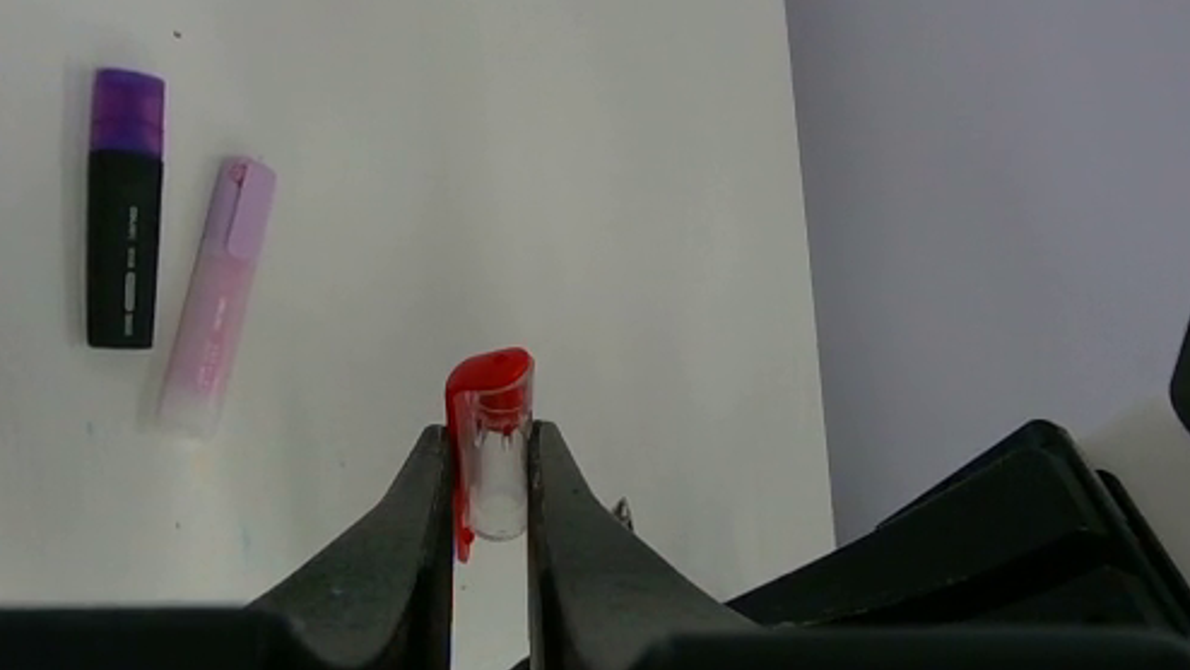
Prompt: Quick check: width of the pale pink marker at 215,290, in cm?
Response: It measures about 2 centimetres.

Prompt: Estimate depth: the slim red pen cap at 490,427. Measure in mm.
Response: The slim red pen cap at 490,427 sits about 138 millimetres away.

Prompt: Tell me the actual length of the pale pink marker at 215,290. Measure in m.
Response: Estimated 0.11 metres.

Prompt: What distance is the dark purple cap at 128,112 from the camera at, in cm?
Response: 35 centimetres.

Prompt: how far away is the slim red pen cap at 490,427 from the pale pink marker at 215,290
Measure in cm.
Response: Looks like 26 centimetres.

